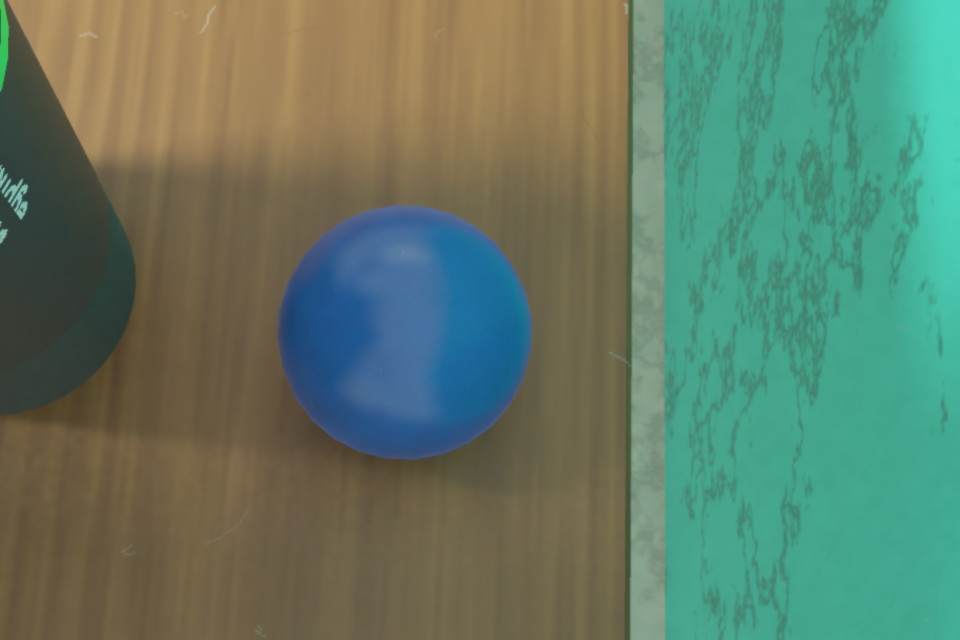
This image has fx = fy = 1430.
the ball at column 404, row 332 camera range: 343 mm
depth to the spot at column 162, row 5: 436 mm
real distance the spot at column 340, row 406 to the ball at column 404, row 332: 26 mm
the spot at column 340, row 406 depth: 353 mm
